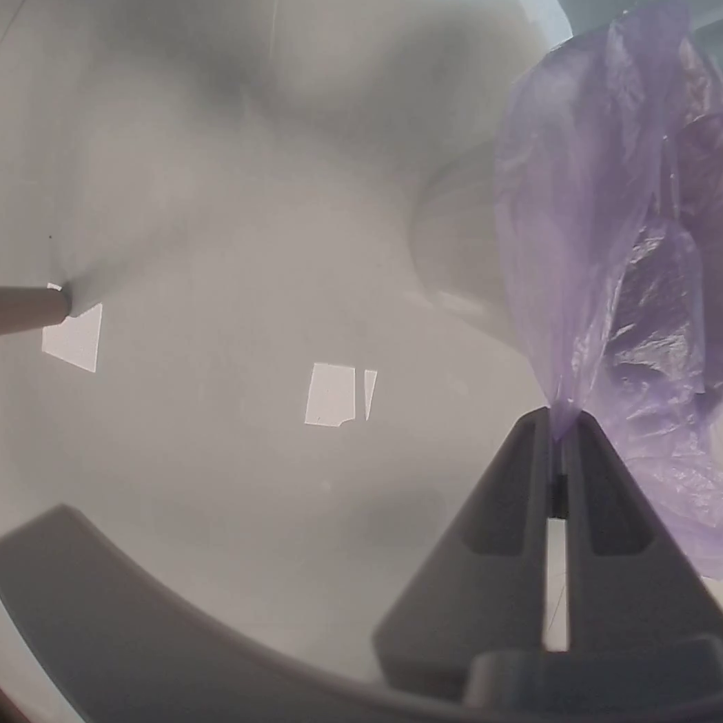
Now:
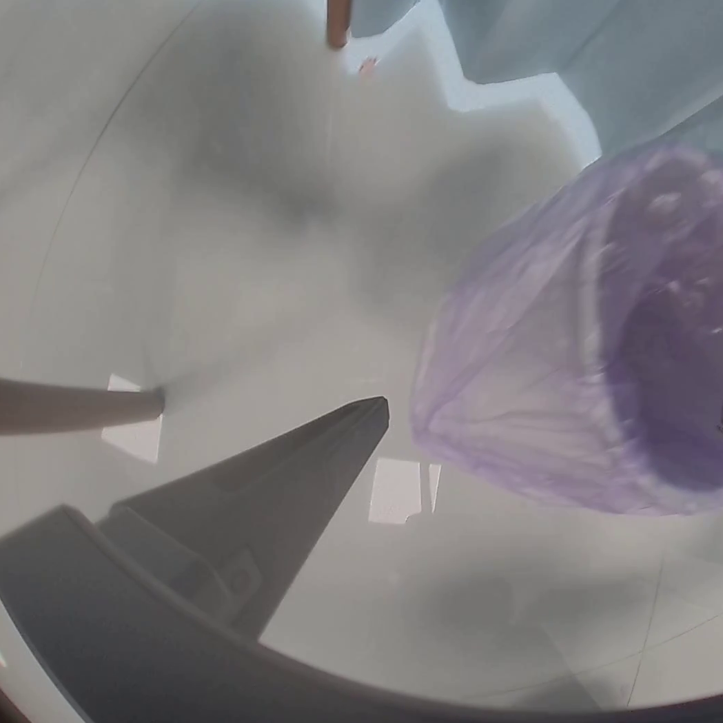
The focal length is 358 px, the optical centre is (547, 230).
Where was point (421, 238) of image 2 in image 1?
[369, 122]
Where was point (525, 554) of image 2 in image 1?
[461, 468]
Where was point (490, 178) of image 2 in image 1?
[452, 64]
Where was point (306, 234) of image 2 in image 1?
[238, 109]
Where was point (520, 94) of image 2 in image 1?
out of view
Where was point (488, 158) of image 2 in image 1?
[452, 43]
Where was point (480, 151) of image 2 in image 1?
[444, 33]
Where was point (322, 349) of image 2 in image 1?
[250, 240]
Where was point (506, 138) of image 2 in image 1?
[475, 24]
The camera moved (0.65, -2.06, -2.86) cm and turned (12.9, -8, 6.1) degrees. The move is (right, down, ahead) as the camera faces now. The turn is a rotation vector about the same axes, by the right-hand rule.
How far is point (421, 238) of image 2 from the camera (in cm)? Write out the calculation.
In image 1: (369, 122)
Lens distortion: too large to triangulate
Depth by eye ≈ 37.1 cm
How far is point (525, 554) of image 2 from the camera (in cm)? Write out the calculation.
In image 1: (461, 468)
Lens distortion: too large to triangulate
Depth by eye ≈ 31.4 cm
